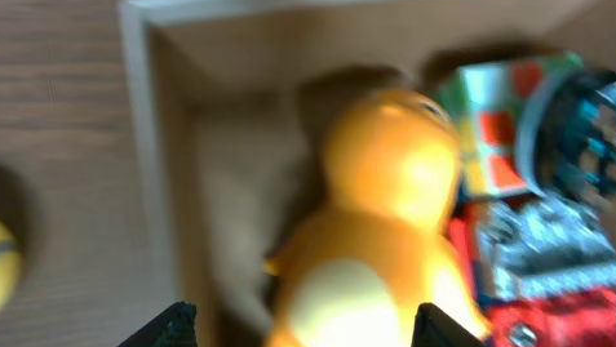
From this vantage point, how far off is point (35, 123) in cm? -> 21.5
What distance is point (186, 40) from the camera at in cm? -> 15.2
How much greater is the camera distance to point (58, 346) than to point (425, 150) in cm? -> 3.7
